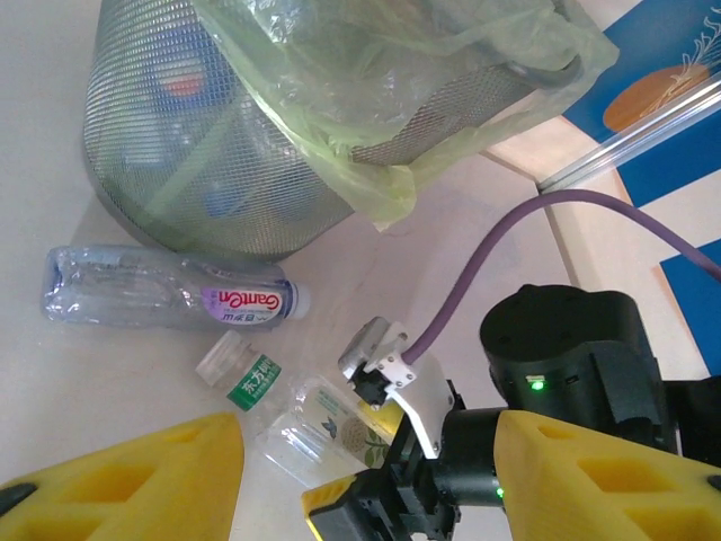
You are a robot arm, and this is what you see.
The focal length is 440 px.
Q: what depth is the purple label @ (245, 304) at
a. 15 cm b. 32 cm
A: b
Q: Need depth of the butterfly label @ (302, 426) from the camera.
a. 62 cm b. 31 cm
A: b
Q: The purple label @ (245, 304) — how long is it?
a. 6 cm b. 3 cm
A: a
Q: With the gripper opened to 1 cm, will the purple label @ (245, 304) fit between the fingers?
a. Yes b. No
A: b
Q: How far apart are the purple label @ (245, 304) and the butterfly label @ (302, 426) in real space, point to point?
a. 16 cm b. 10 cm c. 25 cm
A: b
